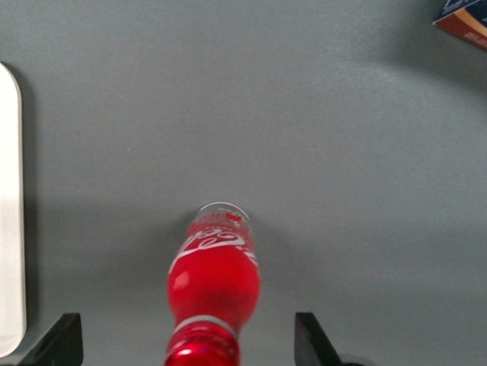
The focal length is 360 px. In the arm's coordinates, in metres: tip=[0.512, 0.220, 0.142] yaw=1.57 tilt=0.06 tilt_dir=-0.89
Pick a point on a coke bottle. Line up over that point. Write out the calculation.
Coke bottle: pixel (211, 318)
Where the gripper would land: (184, 319)
Error right in the image ≈ 0.012 m
Error up in the image ≈ 0.005 m
Image right, in the arm's axes = (cos(yaw), sin(yaw)) = (cos(1.57), sin(1.57)) = (0.001, 1.000)
Image up, in the arm's axes = (-sin(yaw), cos(yaw)) = (-1.000, 0.001)
Move = error right × image right + error up × image up = 0.012 × (0.001, 1.000) + 0.005 × (-1.000, 0.001) = (-0.005, 0.012) m
New position = tip + move = (0.512, 0.220) + (-0.005, 0.012) = (0.507, 0.232) m
Length of the move = √((-0.005)² + 0.012²) = 0.013 m
Lined up before the move (within 0.02 m)? 0.013 < 0.02, so yes
